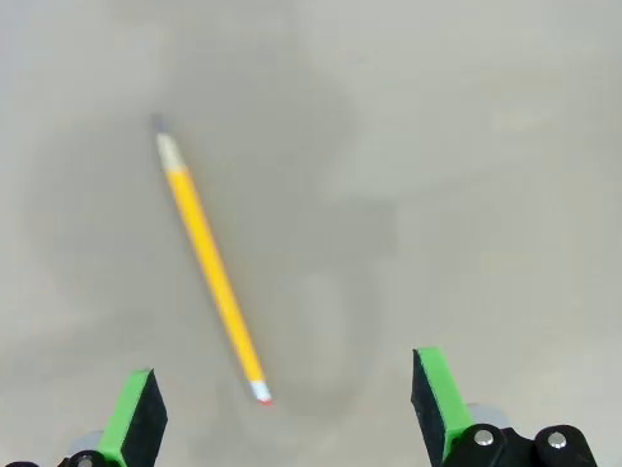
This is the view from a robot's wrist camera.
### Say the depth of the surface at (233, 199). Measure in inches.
8.3 in.

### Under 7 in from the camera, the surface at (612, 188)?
No.

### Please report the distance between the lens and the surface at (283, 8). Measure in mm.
187 mm.

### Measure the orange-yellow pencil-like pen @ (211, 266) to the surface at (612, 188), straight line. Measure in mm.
242 mm.

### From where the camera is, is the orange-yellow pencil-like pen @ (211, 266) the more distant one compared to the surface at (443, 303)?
No.

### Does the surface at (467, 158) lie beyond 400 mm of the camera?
No.

